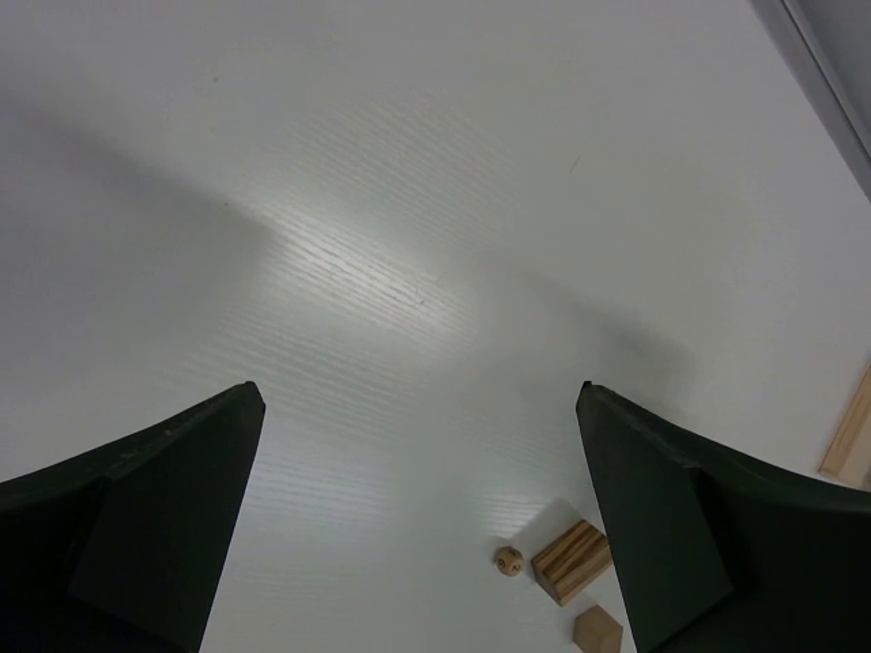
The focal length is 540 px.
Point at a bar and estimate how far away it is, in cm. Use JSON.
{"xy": [572, 561], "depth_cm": 41.4}
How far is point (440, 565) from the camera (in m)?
0.37
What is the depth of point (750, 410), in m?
0.54
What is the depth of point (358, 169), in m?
0.27
